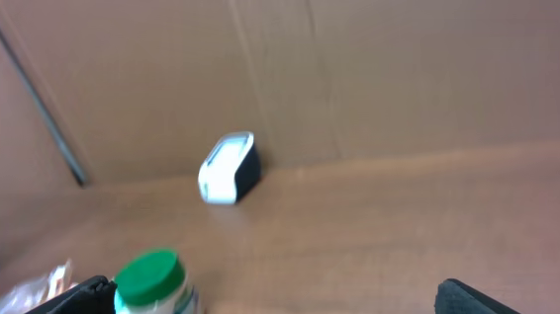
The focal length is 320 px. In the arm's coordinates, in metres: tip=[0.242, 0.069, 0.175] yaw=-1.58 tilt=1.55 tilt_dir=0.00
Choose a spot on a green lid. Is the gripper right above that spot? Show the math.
Green lid: at (150, 277)
Going straight down, the gripper lands: below the image
Gap right in the image ≈ -0.161 m
Gap up in the image ≈ 0.161 m
Image right, in the arm's axes = (cos(yaw), sin(yaw)) = (cos(-1.58), sin(-1.58)) = (-0.009, -1.000)
Image up, in the arm's axes = (-sin(yaw), cos(yaw)) = (1.000, -0.009)
Move = gap right × image right + gap up × image up = -0.161 × (-0.009, -1.000) + 0.161 × (1.000, -0.009) = (0.162, 0.160) m
New position = tip + move = (0.242, 0.069) + (0.162, 0.160) = (0.404, 0.229) m
Distance to move = √(0.162² + 0.160²) = 0.228 m
Lined up (within 0.02 m)? 0.228 ≥ 0.02, so no
